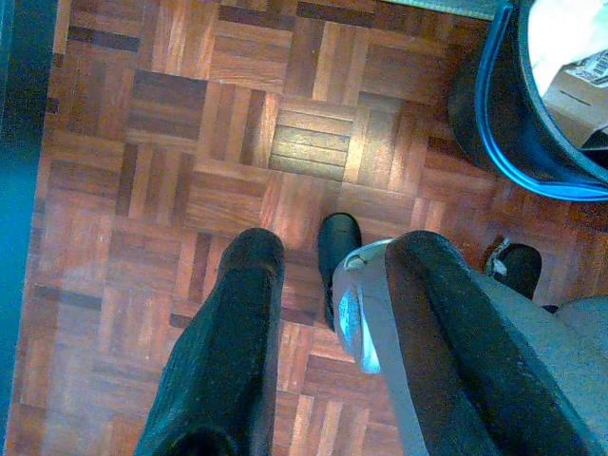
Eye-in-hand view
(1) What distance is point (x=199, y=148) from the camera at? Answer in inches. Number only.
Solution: 25.1
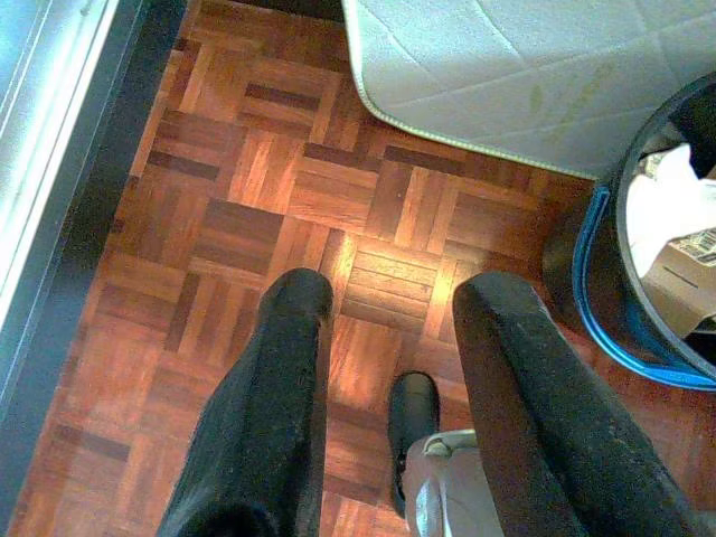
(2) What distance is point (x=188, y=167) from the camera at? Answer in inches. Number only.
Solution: 28.4
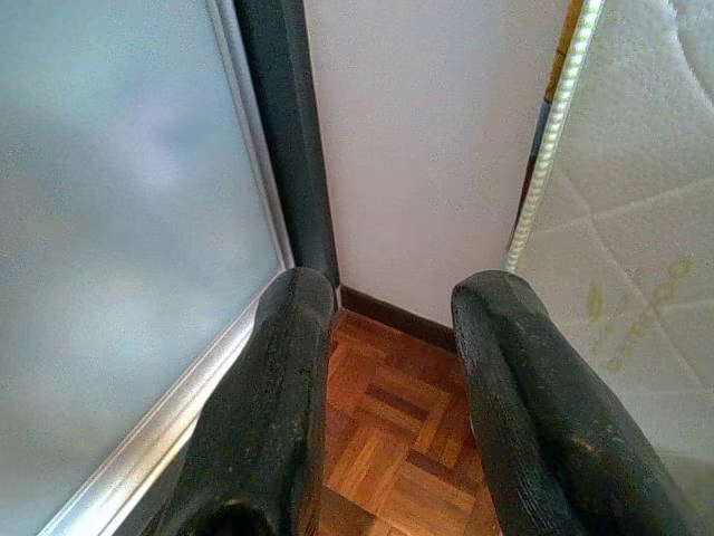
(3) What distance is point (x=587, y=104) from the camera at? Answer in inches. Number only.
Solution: 12.3
